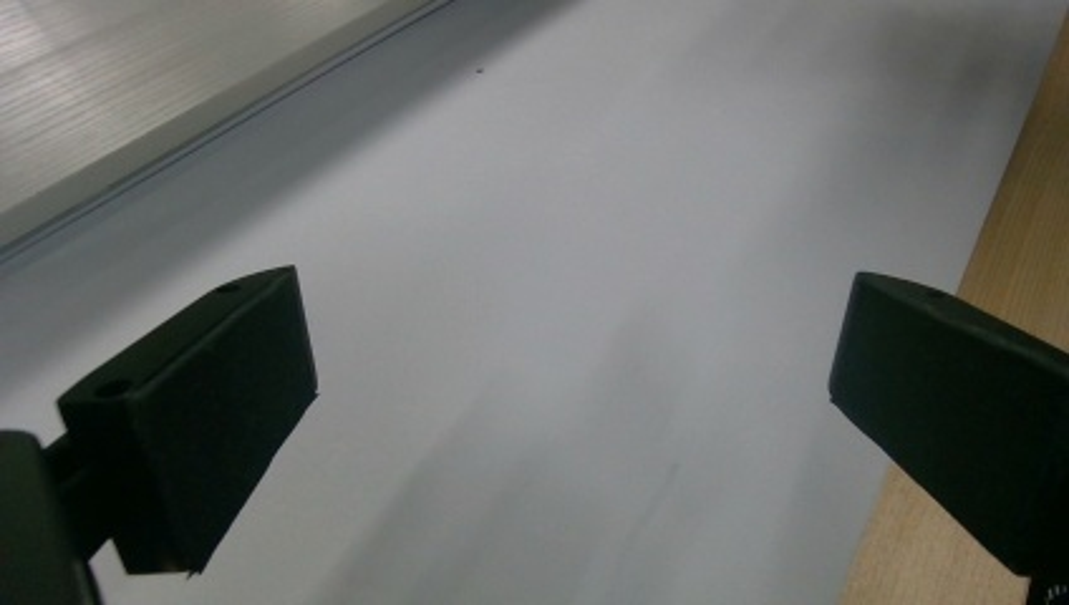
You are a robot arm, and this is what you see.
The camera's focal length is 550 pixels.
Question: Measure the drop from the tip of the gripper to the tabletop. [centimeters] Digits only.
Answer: 4.4

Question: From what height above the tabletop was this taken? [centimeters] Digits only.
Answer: 13.6

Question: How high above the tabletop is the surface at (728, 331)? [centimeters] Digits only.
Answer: 0.0

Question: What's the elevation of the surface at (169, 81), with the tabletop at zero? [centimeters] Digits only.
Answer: 1.5

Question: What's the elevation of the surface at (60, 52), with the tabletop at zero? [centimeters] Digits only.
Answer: 1.5

